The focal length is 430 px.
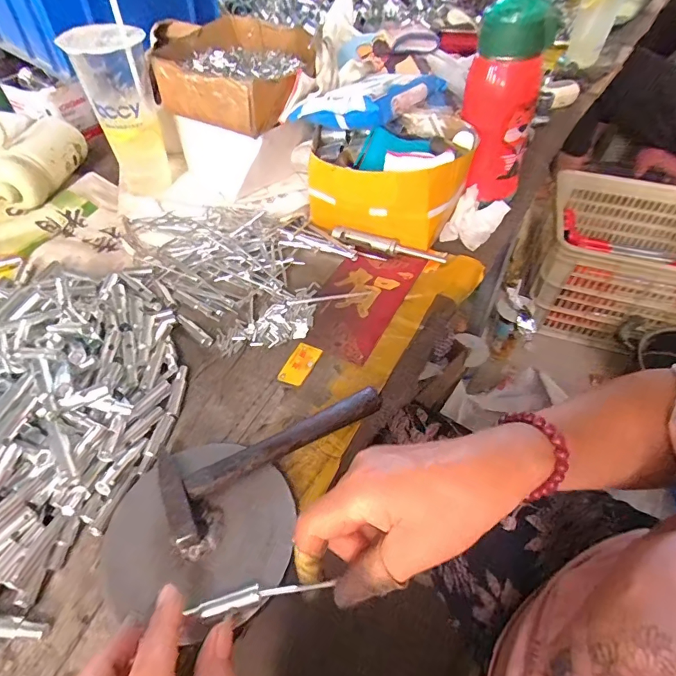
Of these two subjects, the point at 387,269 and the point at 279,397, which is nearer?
the point at 279,397

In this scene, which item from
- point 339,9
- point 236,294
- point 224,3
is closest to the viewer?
point 236,294

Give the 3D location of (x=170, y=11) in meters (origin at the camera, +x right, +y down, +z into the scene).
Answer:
(-0.266, -0.520, 0.691)

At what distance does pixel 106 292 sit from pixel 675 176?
5.179ft

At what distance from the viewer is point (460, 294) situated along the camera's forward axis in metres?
0.454

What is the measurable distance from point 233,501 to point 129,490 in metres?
0.083

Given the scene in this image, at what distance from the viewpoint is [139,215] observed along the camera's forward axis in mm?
566

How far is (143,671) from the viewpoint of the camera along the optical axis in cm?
20.7

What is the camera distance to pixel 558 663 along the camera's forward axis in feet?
0.922

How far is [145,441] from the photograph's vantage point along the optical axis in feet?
1.128

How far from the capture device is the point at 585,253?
0.966 m

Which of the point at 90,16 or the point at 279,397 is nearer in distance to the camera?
the point at 279,397

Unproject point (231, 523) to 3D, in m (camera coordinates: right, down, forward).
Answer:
(-0.073, 0.127, 0.298)

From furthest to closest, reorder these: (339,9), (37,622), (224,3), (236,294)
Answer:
(224,3), (339,9), (236,294), (37,622)

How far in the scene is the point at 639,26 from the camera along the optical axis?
1.118 m

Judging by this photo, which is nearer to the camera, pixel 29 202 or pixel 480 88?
pixel 480 88

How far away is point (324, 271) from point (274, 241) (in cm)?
6.6

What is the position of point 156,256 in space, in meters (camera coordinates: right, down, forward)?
(-0.211, -0.094, 0.502)

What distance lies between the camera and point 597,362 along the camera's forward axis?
115.9 cm

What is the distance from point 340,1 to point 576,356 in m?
0.991

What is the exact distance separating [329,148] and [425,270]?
0.190 m

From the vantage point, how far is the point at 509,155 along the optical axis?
1.639 feet

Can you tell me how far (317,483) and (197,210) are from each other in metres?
0.405
